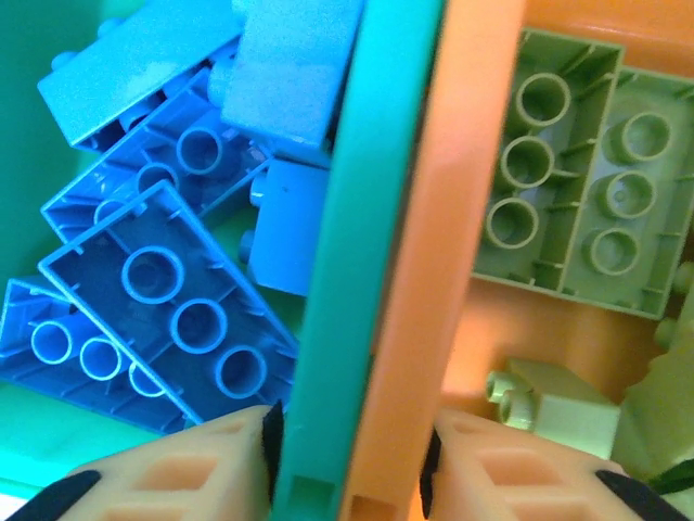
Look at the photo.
* **camera range to the point at x=163, y=166:** 13.0 cm
* **the point at x=175, y=375/the point at x=282, y=49 closer to camera:** the point at x=282, y=49
* **depth of the point at x=630, y=83:** 12.3 cm
* **d(the point at x=213, y=261, the point at x=144, y=407):** 6.0 cm
* **sensor-to-point at x=213, y=261 distance:** 11.8 cm
* **sensor-to-point at x=144, y=407 distance:** 13.9 cm
* **the point at x=688, y=232 depth:** 12.7 cm
* **d(the point at x=163, y=166, the point at x=688, y=232):** 16.0 cm
